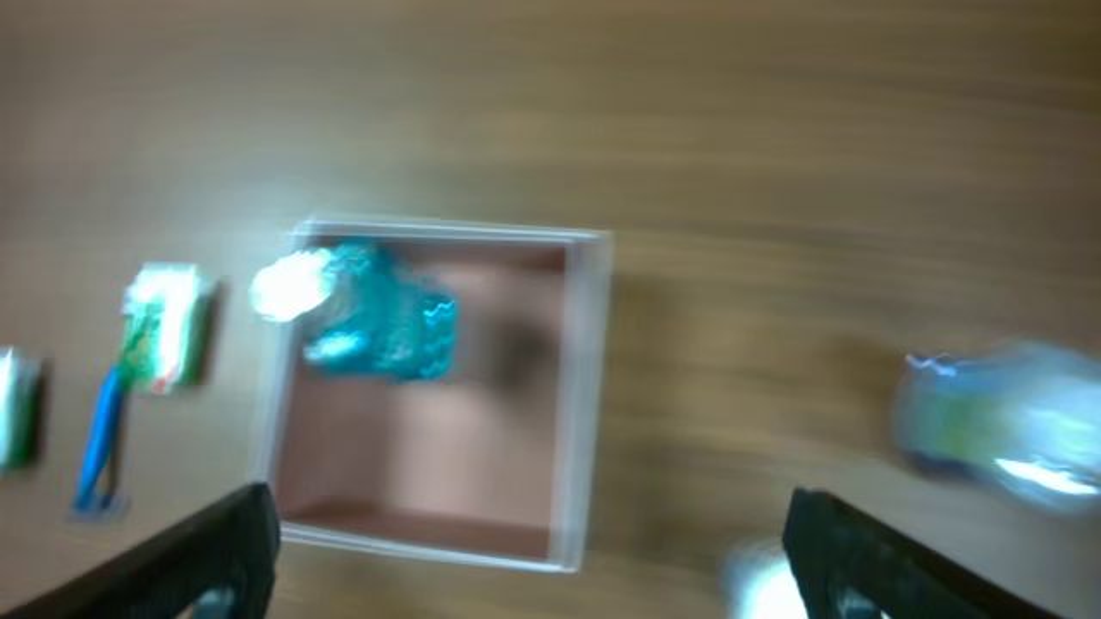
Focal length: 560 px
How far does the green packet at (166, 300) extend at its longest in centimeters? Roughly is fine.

11 cm.

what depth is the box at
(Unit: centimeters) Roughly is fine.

41 cm.

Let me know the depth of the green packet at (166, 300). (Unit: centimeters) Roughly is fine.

43 cm.

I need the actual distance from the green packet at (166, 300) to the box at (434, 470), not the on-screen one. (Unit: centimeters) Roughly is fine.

25 cm.

